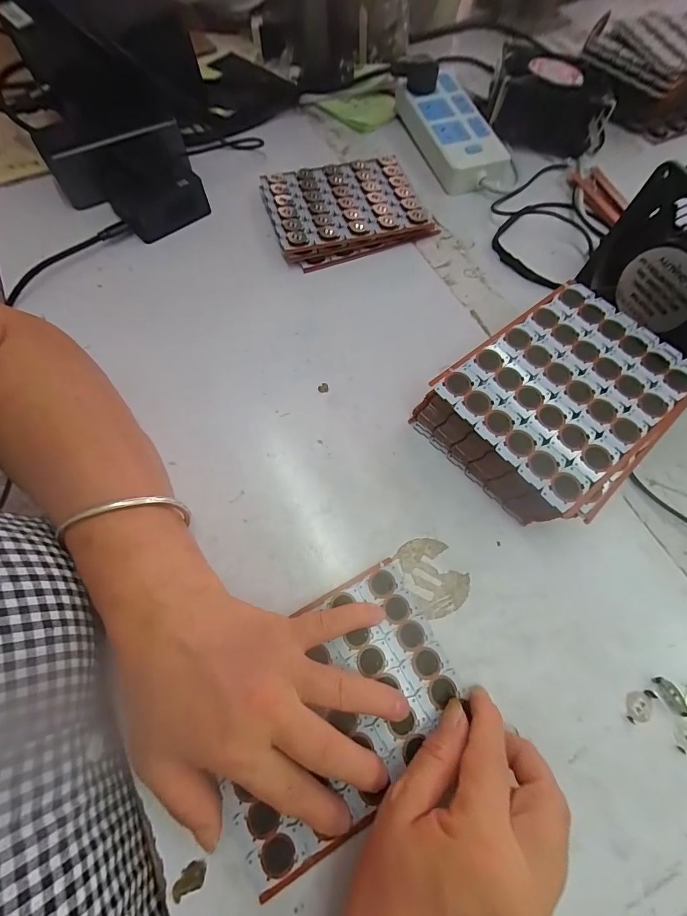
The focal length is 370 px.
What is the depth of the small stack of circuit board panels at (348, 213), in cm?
37.5
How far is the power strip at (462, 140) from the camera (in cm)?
41.5
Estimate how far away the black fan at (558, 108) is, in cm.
42.4
